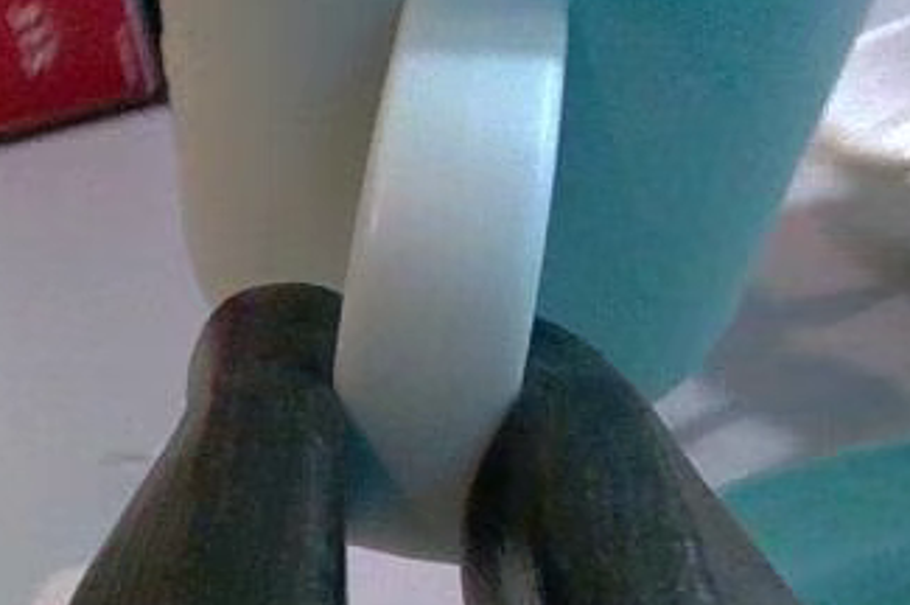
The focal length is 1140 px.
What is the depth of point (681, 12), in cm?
8.8
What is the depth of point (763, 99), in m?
0.103
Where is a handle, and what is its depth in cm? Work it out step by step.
Position in the image: (457, 177)
Edges: (353, 247), (538, 275)
Apparent size = √((538 − 353)² + (275 − 247)²) = 187 px
Actual size ≈ 1.2 cm
Depth = focal length × actual size ÷ apparent size = 1140 × 1.2 ÷ 187 = 7.3 cm
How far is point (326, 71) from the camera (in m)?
0.095
